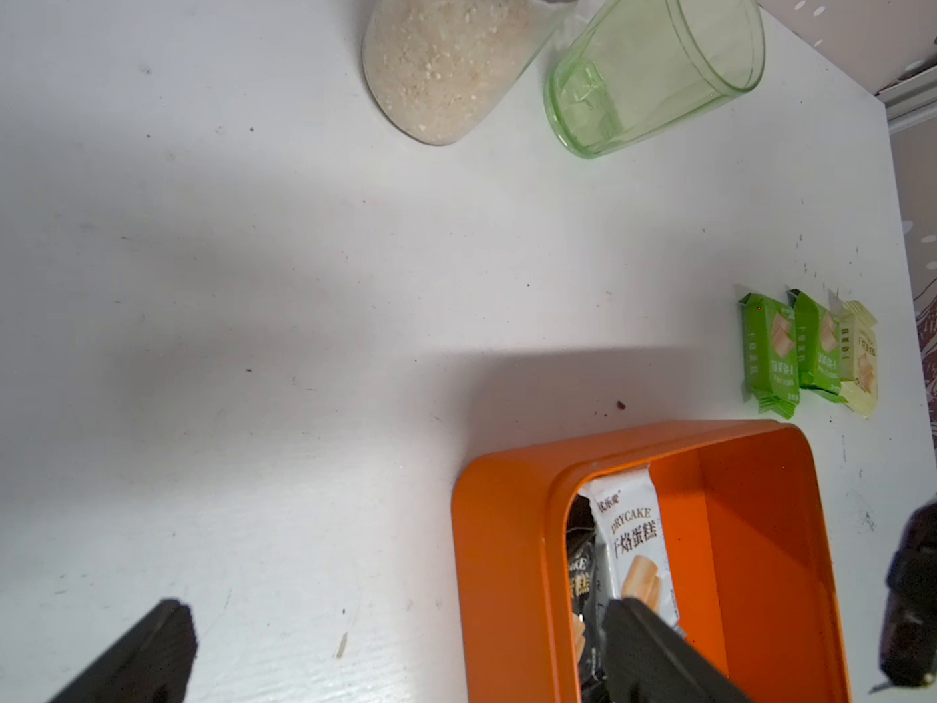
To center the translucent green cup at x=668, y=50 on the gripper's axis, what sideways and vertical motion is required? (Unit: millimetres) 113 mm right, 113 mm up
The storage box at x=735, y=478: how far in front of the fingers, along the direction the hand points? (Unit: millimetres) 141 mm
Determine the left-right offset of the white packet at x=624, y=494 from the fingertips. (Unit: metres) 0.098 m right
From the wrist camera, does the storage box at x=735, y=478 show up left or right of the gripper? right
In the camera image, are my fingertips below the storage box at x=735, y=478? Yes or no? yes
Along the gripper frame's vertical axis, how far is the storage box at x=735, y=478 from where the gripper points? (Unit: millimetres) 85 mm down
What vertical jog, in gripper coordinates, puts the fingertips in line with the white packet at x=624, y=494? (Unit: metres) 0.049 m down
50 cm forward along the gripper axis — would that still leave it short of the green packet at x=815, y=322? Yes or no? no
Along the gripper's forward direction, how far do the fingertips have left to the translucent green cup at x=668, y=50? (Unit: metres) 0.162 m
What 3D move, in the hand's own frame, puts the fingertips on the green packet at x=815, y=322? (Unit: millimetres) 323 mm right, 43 mm down, 262 mm forward
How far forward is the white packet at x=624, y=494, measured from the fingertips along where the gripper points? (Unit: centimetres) 8.9 cm
